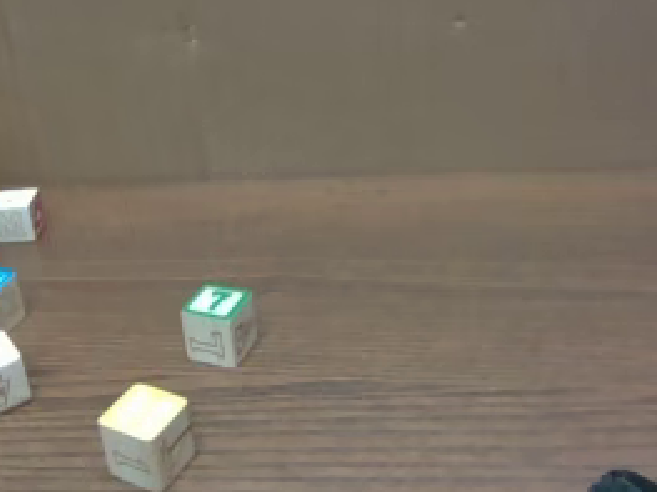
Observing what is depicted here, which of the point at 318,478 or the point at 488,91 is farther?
the point at 488,91

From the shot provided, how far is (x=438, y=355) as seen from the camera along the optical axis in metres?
0.429

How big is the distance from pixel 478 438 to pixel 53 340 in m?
0.237

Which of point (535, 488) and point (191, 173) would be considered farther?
point (191, 173)

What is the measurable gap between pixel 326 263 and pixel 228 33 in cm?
19.6

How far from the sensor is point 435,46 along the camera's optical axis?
22.94 inches

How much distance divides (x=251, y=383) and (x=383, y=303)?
0.101m

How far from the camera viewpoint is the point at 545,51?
0.578 metres

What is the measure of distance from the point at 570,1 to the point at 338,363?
30.2 cm

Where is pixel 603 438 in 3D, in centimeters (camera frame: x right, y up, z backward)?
(11.6, -8.2, -37.5)

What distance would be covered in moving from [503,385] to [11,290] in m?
0.273

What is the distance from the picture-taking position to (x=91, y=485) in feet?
1.156

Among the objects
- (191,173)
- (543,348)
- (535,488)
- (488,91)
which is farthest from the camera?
(191,173)

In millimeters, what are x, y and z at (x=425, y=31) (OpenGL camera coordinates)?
(66, 150, -578)

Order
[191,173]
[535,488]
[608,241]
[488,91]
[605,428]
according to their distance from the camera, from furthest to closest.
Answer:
[191,173], [488,91], [608,241], [605,428], [535,488]

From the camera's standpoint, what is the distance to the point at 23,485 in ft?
1.157

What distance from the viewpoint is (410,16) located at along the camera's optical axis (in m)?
0.574

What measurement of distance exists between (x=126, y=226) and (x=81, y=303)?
0.103 meters

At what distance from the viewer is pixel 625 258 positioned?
0.507 meters

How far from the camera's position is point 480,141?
2.009ft

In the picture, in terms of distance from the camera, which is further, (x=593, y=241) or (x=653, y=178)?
(x=653, y=178)

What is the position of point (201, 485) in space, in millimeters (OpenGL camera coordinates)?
(-56, -104, -352)

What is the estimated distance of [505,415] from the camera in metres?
0.389
